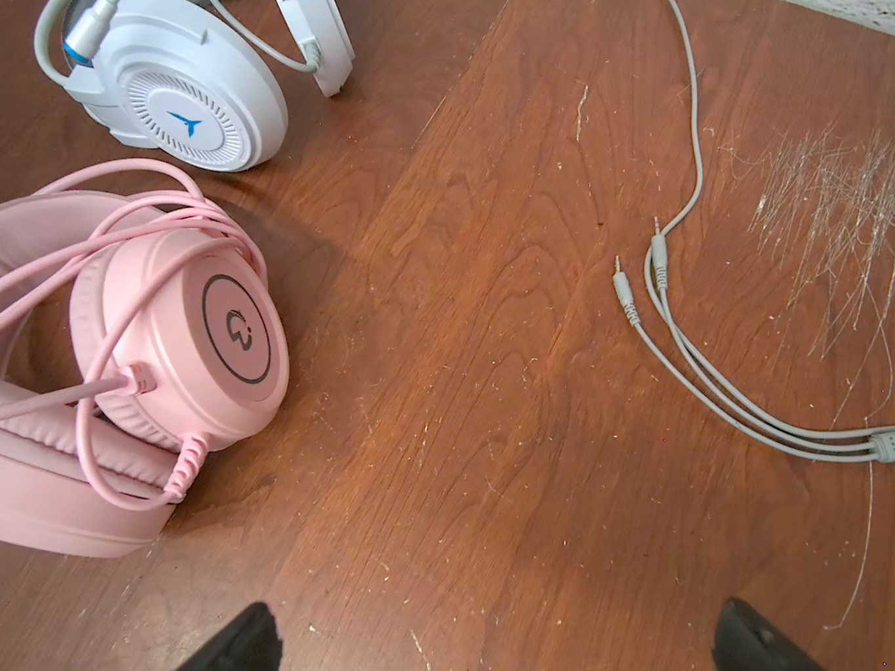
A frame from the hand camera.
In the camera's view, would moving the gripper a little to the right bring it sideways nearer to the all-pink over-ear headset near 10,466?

no

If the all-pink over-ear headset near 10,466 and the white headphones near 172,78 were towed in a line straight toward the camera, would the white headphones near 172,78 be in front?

no

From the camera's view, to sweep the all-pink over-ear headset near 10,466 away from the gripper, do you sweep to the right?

no

